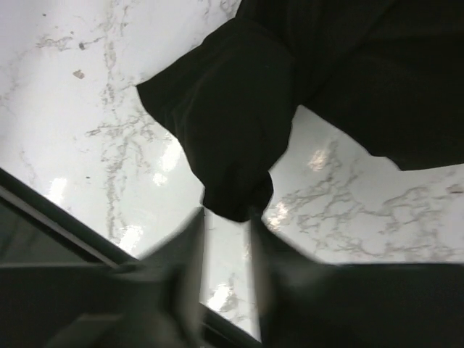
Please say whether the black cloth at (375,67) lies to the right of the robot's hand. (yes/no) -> yes
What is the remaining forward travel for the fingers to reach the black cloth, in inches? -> 3
